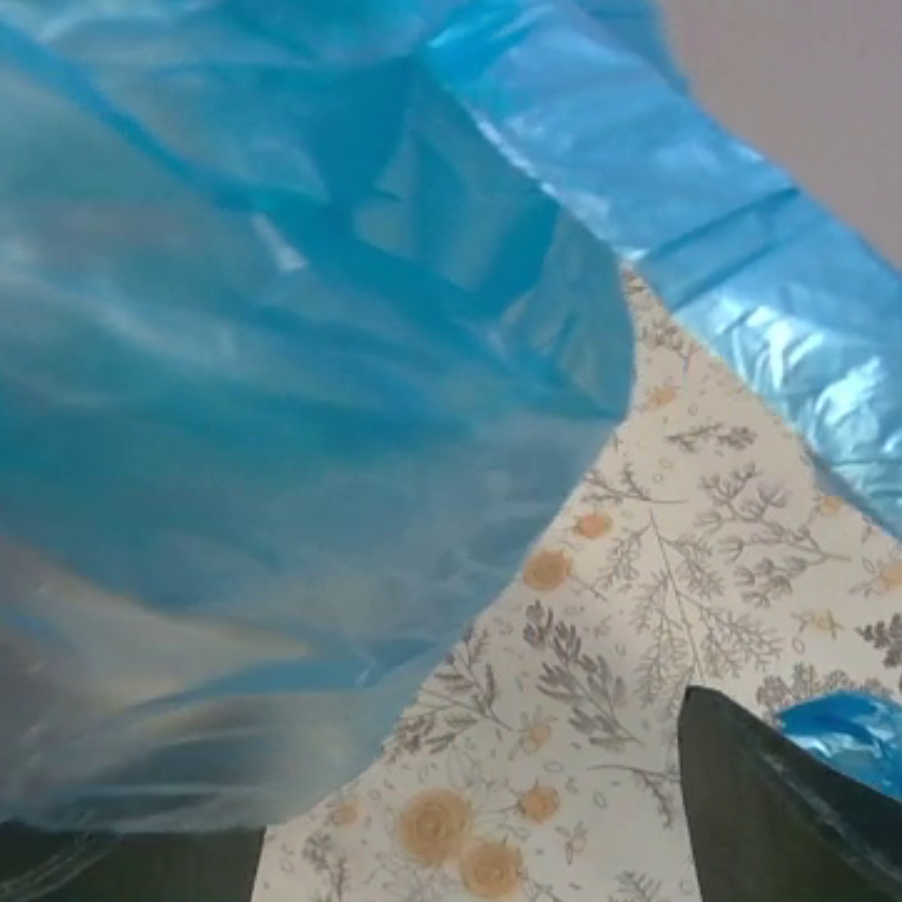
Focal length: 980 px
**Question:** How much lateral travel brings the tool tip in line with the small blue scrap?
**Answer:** Probably 6.3 inches right.

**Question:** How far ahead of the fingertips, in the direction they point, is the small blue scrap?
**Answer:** The small blue scrap is 5.3 inches ahead.

